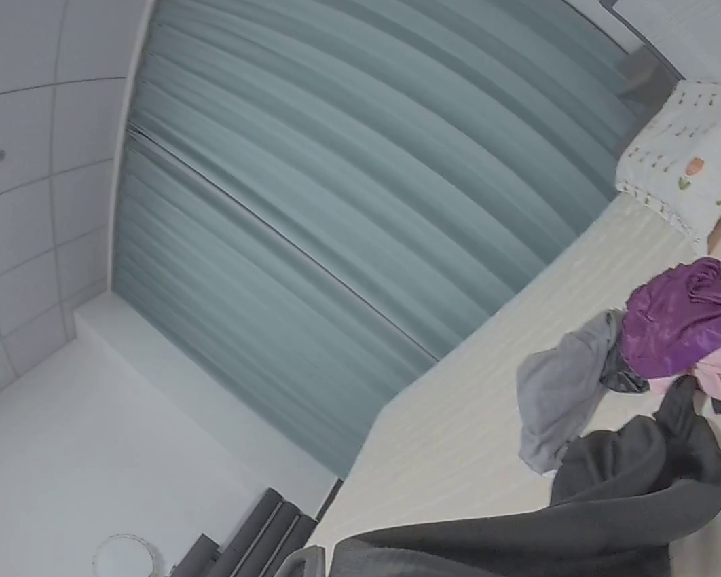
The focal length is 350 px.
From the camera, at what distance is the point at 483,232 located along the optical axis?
1.629 metres

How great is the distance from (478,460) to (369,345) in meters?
1.405

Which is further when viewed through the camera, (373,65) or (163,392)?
(163,392)

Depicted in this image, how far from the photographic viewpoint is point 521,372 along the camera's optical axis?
63.2 centimetres

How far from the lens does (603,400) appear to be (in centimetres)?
53.8

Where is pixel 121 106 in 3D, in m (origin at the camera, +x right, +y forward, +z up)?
(-1.520, 1.977, 1.293)

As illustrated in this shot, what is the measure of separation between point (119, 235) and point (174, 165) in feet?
3.281

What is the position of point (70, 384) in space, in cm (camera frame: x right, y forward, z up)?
(-260.1, 244.9, -73.9)

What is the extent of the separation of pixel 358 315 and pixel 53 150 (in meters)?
2.157

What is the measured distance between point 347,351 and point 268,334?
60.4cm

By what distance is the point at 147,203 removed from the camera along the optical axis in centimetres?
233.0

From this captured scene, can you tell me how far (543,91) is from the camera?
1319 millimetres

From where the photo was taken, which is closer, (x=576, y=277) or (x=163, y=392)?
(x=576, y=277)

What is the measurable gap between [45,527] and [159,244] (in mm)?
2385

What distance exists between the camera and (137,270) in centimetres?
268.9

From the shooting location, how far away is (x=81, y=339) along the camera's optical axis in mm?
2739

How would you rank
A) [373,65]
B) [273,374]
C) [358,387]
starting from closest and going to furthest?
[373,65] → [358,387] → [273,374]

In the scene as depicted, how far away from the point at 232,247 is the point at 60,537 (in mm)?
2543

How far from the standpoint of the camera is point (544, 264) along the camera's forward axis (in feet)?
5.155

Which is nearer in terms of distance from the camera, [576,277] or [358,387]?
[576,277]

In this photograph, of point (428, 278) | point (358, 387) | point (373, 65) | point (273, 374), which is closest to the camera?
point (373, 65)

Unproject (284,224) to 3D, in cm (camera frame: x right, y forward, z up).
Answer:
(-42.6, 199.9, 37.1)

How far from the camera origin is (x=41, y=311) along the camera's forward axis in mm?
2214
